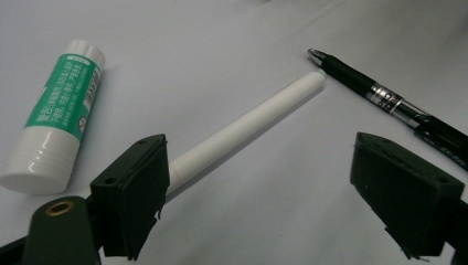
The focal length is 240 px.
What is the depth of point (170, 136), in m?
0.145
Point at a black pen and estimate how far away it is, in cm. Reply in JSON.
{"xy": [447, 140], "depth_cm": 13.6}
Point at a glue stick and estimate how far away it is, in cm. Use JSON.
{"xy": [38, 165], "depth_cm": 10.8}
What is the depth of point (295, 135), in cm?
14.6
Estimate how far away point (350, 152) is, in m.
0.140
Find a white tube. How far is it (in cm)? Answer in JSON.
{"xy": [202, 156], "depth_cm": 12.7}
